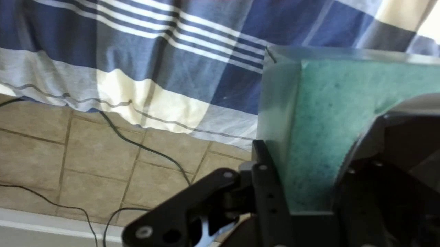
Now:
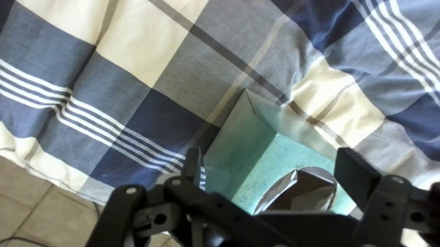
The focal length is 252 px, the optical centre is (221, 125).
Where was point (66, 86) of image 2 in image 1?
[173, 5]
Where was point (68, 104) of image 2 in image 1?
[179, 23]
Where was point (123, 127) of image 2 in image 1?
[239, 34]
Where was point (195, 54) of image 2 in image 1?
out of view
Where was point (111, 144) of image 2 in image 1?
[228, 60]
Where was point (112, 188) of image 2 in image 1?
[233, 110]
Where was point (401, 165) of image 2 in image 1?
out of view
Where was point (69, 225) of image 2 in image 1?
[159, 189]
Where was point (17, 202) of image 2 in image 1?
[111, 180]
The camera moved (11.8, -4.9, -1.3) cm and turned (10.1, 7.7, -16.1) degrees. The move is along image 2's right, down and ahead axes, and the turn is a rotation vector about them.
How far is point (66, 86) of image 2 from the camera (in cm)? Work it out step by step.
Match in image 1: (173, 5)
Lens distortion: small
Without the rotation = (173, 5) rotated by (-10.1, -7.7, 16.1) degrees = (170, 40)
Disparity in x = 170 − 66 = 104 px
Pixels from centre = 170 − 221 = -51 px
Depth = (focal length × move right − pixels from centre × move ahead) / disparity = (252 × 11.8 − (-51) × (-1.3)) / 104 = (2973.6 − 66.3) / 104 = 2907.3 / 104 = 28.0 cm
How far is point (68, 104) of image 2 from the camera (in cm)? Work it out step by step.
Match in image 1: (179, 23)
Lens distortion: small
Without the rotation = (179, 23) rotated by (-10.1, -7.7, 16.1) degrees = (170, 58)
Disparity in x = 170 − 68 = 102 px
Pixels from centre = 170 − 221 = -51 px
Depth = (focal length × move right − pixels from centre × move ahead) / disparity = (252 × 11.8 − (-51) × (-1.3)) / 102 = (2973.6 − 66.3) / 102 = 2907.3 / 102 = 28.5 cm
